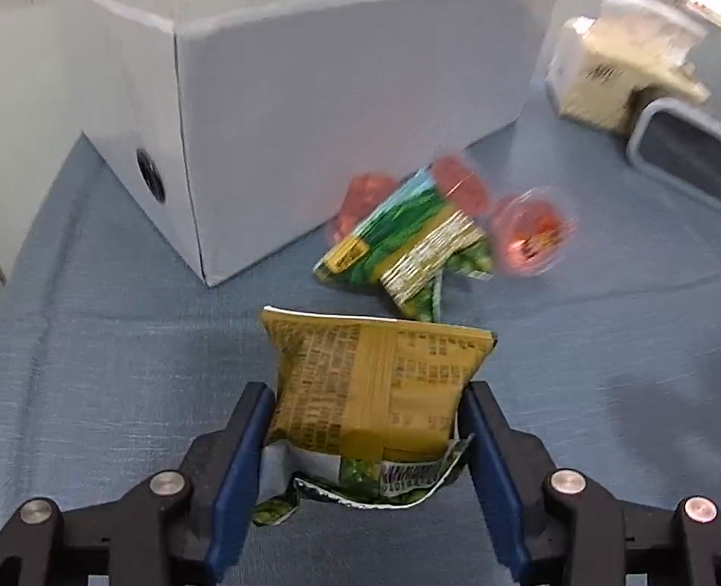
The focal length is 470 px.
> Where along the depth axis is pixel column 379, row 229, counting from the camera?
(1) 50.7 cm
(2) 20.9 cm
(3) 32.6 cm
2
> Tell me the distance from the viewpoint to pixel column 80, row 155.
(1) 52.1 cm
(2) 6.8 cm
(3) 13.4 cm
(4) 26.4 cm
4
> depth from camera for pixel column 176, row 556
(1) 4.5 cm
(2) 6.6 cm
2
